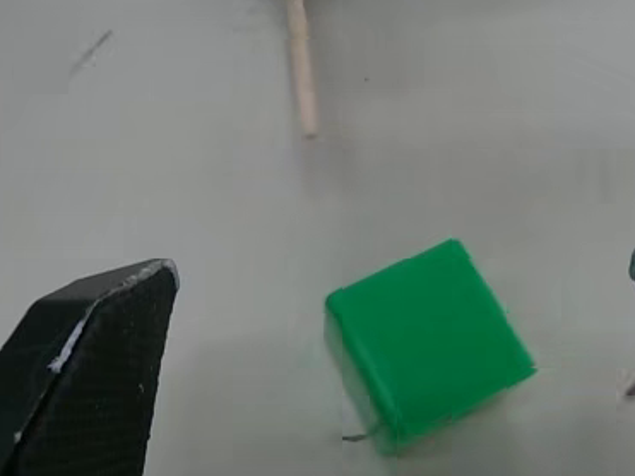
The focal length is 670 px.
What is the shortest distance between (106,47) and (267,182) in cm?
5.7

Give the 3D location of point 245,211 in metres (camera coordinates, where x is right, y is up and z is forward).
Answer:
(-0.016, 0.006, 0.148)

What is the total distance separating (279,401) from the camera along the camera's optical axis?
0.127m

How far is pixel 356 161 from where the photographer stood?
0.153m

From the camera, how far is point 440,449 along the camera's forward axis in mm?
122

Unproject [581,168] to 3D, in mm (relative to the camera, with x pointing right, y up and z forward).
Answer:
(61, 16, 152)

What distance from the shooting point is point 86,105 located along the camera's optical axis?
0.532 ft

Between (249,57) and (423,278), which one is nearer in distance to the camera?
(423,278)

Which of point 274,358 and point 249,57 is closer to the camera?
point 274,358

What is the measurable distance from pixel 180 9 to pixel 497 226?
97mm

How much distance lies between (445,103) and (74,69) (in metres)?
0.092

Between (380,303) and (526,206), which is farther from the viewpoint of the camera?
(526,206)

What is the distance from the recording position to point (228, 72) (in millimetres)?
164

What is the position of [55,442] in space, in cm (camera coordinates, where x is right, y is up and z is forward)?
(-2.5, -1.9, 6.4)

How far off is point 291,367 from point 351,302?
25 millimetres

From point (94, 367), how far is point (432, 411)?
54 millimetres

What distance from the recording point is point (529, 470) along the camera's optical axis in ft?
0.376

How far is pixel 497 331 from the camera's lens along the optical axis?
0.360 ft

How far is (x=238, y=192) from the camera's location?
0.150 m

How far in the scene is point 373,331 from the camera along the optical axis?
0.364 feet

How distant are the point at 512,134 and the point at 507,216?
23 mm
